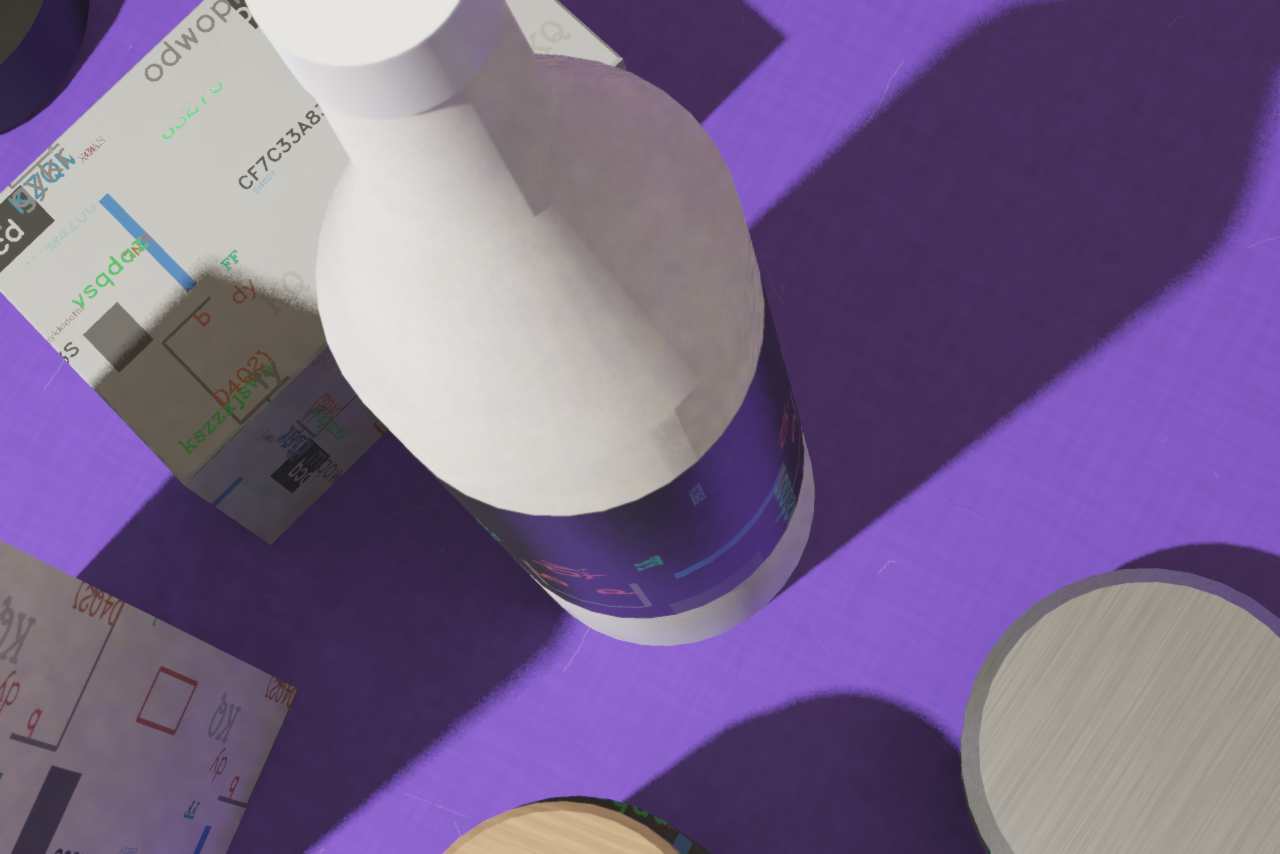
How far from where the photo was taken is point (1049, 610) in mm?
510

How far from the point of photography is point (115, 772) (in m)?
0.473

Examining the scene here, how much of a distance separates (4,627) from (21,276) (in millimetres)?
150

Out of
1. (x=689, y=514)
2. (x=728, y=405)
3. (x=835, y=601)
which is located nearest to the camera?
(x=728, y=405)

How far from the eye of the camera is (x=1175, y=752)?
0.498 meters

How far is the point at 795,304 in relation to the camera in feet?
1.881

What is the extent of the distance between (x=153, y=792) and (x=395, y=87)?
0.261 m

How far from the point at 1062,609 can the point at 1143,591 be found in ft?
0.061

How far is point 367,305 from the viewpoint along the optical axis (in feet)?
1.184

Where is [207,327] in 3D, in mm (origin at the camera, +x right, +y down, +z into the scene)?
(-101, -23, 520)

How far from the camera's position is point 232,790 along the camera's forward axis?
545 mm

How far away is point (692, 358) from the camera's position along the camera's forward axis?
373 millimetres

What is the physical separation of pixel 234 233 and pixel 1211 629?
243 millimetres

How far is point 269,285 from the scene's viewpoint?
52.0 cm

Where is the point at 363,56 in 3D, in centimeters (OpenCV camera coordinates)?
(-3.4, -4.5, 27.3)

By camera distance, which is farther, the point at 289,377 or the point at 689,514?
the point at 289,377

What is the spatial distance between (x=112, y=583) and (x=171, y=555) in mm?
17

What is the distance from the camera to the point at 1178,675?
50.2 cm

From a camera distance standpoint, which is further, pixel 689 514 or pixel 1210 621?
pixel 1210 621

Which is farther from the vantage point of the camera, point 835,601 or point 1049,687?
point 835,601

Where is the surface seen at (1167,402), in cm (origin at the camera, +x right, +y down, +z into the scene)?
(13.1, -0.6, 55.3)

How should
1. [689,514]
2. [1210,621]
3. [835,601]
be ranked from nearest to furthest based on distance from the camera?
[689,514], [1210,621], [835,601]

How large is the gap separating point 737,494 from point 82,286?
17.5 centimetres
